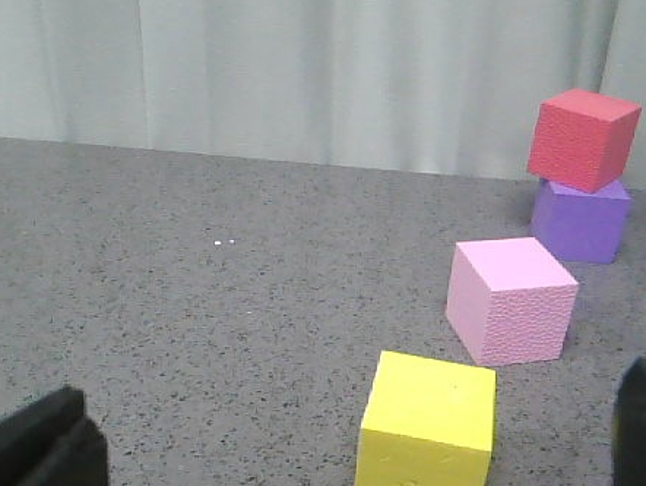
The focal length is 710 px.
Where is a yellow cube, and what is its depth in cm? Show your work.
Pixel: (427, 425)
Opposite edges: (361, 431), (490, 458)
Size in pixels = √((490 − 361)² + (458 − 431)²) = 132 px
Physical size ≈ 5.9 cm
Depth = focal length × physical size / size in pixels = 710 × 5.9 / 132 = 31.7 cm
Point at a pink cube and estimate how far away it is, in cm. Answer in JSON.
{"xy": [512, 293], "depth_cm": 44.2}
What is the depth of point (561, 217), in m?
0.584
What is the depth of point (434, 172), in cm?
74.6
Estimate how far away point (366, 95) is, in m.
0.708
